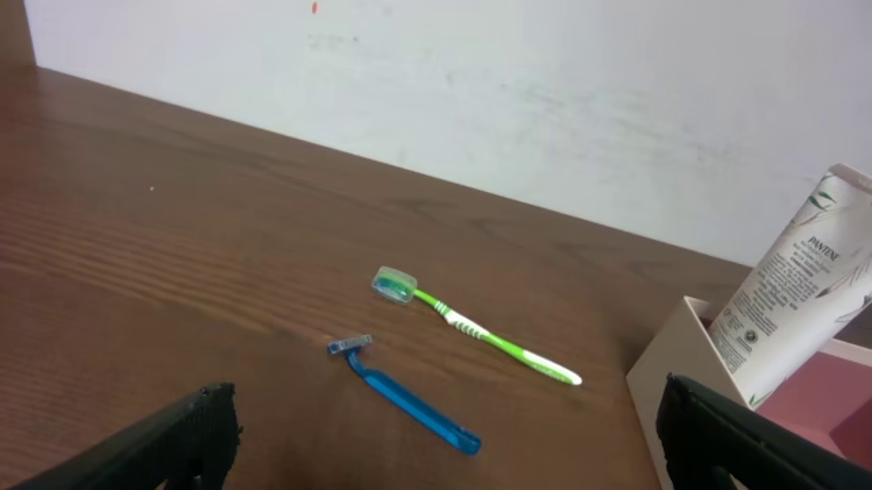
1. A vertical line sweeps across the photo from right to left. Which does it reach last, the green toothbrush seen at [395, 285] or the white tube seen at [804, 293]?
The green toothbrush.
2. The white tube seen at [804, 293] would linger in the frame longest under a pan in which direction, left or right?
Right.
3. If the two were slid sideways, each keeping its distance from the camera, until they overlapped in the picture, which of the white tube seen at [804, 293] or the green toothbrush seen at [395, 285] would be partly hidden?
The green toothbrush.
